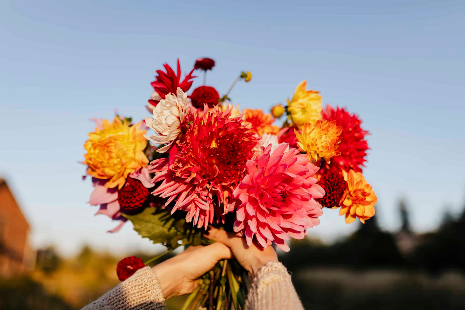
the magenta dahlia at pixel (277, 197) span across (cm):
13.5
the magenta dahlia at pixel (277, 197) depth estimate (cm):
54.7
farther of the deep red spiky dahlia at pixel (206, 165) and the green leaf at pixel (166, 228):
green leaf
